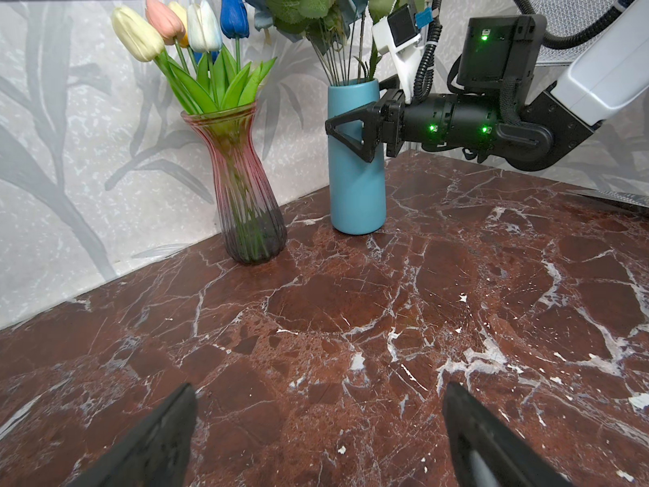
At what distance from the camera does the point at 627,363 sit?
263 millimetres

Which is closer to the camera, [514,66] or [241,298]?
[514,66]

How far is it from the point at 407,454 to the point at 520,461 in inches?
7.81

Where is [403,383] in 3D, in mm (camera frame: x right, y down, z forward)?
(77, 128, 269)

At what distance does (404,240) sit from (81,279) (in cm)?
55.1

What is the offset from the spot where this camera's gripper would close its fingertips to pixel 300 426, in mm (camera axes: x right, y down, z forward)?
(-19, 104, 153)

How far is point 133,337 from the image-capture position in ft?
1.140

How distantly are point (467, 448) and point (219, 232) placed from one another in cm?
52.4

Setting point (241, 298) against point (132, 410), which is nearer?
point (132, 410)

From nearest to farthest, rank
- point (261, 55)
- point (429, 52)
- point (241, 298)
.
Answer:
point (429, 52) < point (241, 298) < point (261, 55)

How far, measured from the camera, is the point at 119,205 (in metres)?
0.456

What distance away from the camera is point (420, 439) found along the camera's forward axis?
230 millimetres

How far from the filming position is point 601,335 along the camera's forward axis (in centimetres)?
28.8

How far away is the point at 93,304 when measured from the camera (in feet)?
1.335

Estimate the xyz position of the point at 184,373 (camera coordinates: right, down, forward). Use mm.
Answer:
(-155, 134, 300)

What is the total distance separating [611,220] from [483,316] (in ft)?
1.035

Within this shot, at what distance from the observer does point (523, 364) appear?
27.2 centimetres

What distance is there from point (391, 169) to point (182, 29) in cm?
51.0

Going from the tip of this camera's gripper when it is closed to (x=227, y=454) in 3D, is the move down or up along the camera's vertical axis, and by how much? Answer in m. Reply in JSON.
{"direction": "down", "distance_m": 0.120}

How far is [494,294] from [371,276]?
0.504 feet

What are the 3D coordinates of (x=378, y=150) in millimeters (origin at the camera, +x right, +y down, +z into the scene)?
(82, -132, 418)

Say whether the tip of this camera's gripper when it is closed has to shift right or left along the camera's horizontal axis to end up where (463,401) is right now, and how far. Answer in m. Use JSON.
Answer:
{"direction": "right", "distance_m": 0.044}

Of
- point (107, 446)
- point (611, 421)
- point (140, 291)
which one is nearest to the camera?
point (611, 421)

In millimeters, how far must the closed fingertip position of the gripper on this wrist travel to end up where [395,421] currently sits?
189

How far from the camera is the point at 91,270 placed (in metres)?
0.462

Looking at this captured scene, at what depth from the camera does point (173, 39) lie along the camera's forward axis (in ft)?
1.042

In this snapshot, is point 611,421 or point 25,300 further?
point 25,300
